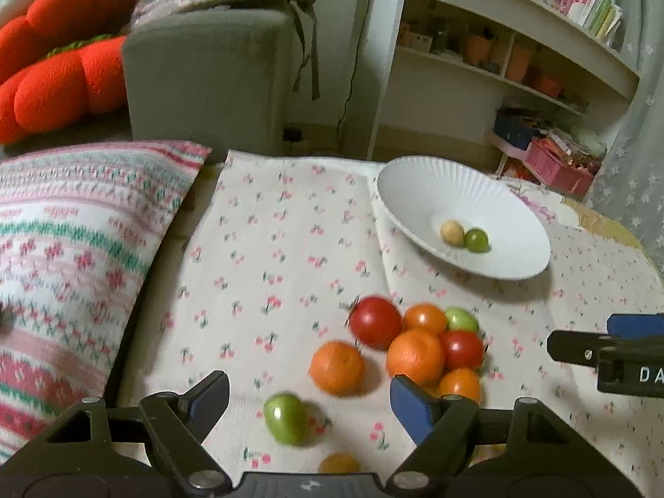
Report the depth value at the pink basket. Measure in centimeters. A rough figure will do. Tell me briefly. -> Estimated at 94cm.
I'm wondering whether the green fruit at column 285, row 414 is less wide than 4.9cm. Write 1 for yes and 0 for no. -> 1
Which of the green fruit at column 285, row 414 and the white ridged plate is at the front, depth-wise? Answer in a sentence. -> That would be the green fruit.
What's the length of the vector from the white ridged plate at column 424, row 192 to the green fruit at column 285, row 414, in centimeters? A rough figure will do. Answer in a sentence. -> It's about 31cm.
